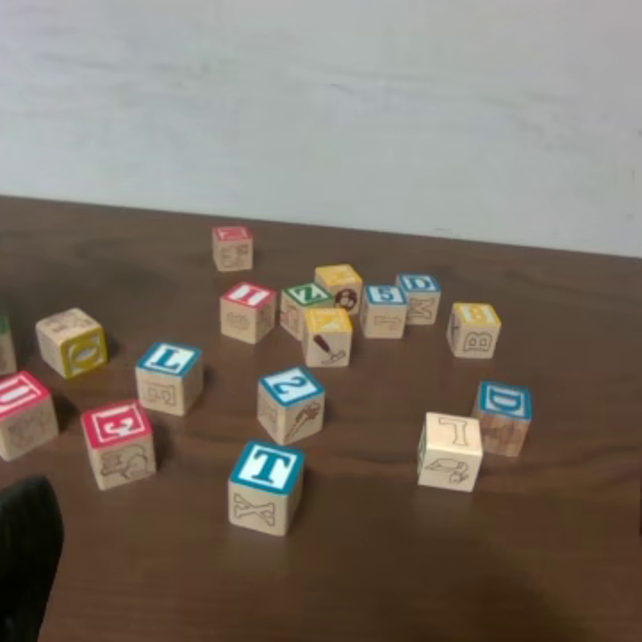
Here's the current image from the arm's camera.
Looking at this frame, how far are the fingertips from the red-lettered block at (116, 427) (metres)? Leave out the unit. 0.235
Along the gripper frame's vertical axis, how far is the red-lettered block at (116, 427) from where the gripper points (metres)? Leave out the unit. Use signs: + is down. 0.103
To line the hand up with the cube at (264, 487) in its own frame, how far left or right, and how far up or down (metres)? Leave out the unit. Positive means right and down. [-0.040, 0.114]
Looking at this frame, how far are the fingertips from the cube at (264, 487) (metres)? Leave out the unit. 0.187
